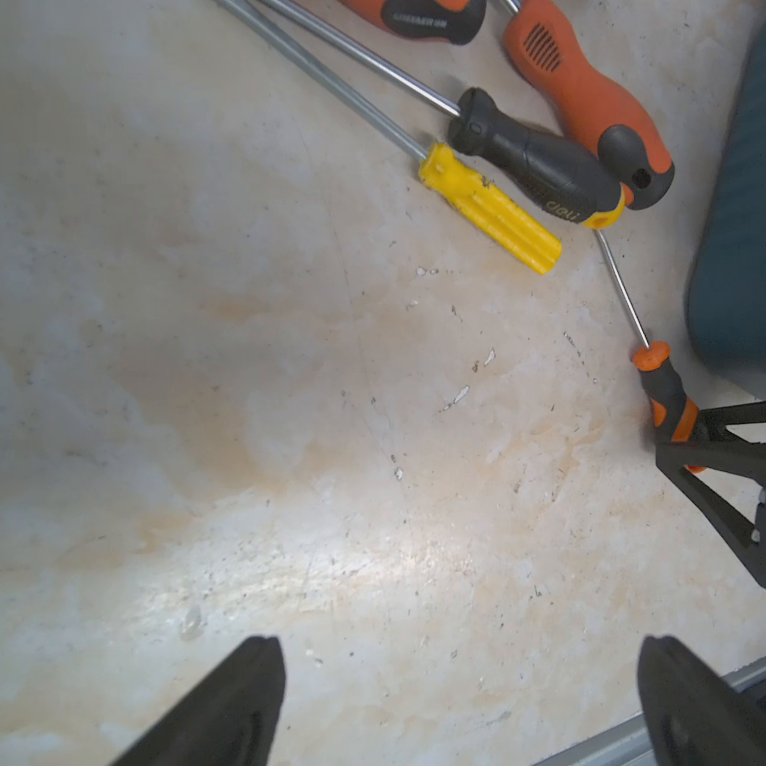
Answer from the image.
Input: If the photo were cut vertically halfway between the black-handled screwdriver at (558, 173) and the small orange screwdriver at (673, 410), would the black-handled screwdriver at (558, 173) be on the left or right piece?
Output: left
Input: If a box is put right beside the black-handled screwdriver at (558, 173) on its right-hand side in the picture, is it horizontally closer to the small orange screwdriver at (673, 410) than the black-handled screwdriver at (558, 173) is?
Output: yes
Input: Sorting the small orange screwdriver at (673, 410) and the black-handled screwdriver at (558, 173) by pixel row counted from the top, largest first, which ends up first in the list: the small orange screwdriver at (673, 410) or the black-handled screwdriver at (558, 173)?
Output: the small orange screwdriver
